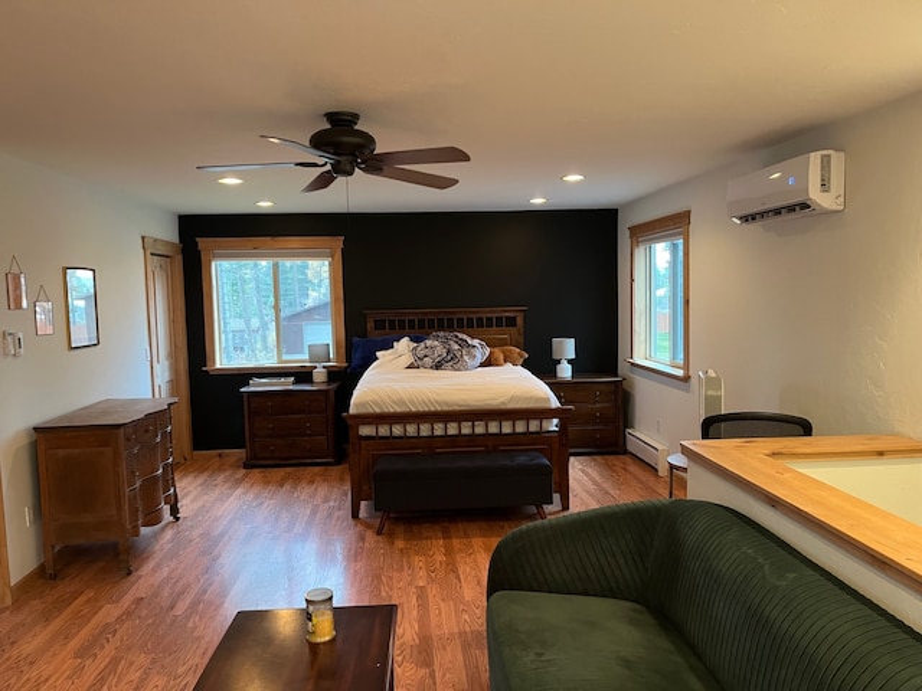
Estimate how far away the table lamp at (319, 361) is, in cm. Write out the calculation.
Edges: (318, 343), (319, 383)
True size ≈ 39.5 cm
Apparent size = √((319 - 318)² + (383 - 343)²) = 40 px
Focal length ≈ 620 px
Distance = focal length · true size / apparent size = 620 · 39.5 / 40 = 612.2 cm
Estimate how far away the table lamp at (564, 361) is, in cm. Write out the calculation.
Edges: (563, 337), (564, 379)
True size ≈ 40.1 cm
Apparent size = √((564 - 563)² + (379 - 337)²) = 42 px
Distance = focal length · true size / apparent size = 620 · 40.1 / 42 = 592.0 cm
